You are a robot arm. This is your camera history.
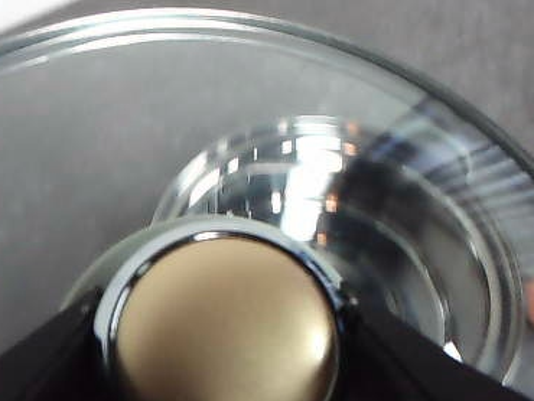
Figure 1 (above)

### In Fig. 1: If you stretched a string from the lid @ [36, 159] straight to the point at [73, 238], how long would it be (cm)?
7.9 cm

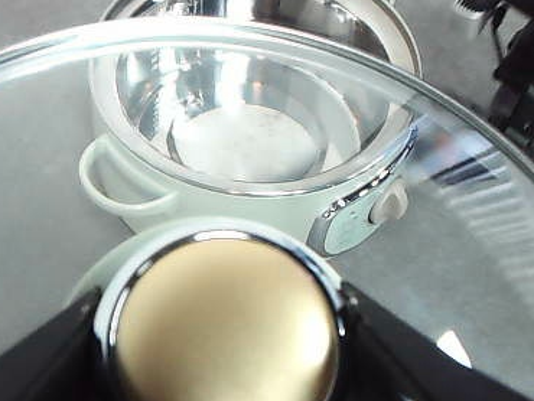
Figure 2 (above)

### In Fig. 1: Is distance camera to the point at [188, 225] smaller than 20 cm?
Yes

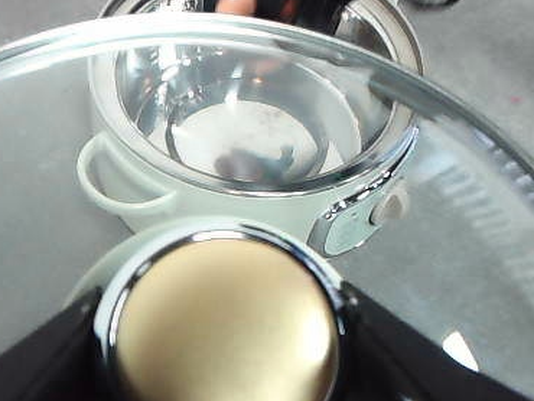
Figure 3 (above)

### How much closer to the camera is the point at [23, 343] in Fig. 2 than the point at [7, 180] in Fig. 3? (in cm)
42.9 cm

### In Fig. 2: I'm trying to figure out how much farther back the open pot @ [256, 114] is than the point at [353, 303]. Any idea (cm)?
38.4 cm

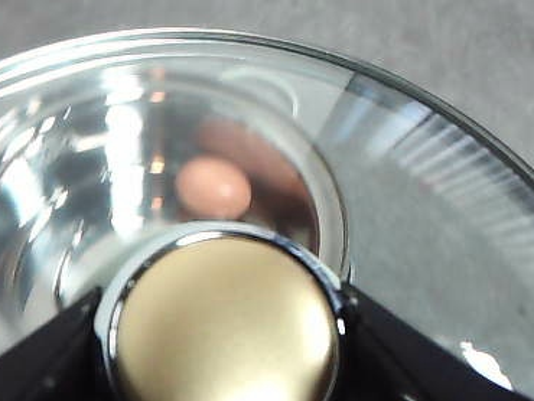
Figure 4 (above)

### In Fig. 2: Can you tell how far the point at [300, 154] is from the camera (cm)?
49.2 cm

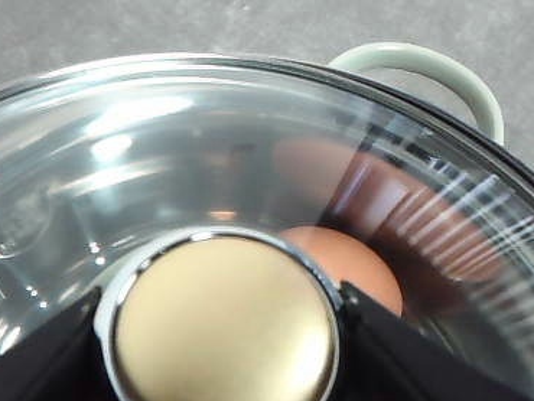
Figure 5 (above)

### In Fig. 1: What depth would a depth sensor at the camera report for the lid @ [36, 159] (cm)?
55.3 cm

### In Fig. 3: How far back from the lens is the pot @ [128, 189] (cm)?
41.3 cm

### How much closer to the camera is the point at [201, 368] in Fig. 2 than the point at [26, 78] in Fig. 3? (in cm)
8.8 cm

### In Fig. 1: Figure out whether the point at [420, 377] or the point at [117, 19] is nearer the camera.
The point at [420, 377]

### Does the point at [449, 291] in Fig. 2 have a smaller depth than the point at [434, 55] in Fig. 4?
Yes

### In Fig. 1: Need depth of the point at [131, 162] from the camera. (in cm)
55.0 cm

